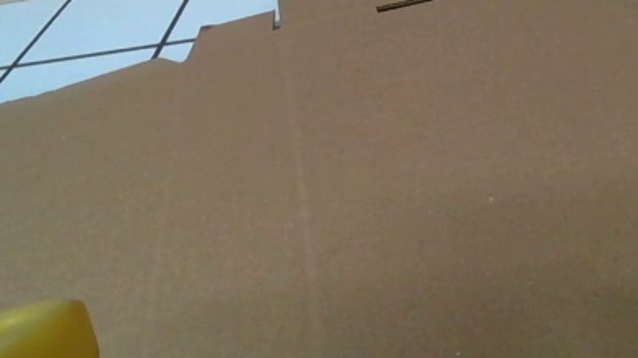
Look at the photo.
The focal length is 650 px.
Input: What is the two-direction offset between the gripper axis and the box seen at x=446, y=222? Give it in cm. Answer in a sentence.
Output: You'd move 2 cm to the right and 7 cm down.
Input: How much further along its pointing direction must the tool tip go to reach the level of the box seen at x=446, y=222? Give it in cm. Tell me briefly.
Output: Approximately 11 cm.
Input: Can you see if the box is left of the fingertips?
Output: no
